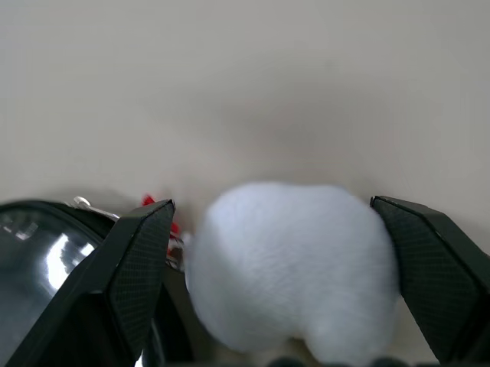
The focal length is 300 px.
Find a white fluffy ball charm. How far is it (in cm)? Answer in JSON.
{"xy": [292, 267], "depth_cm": 7.8}
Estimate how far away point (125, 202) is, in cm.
12.5
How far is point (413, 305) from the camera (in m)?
0.076
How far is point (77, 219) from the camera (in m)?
0.111
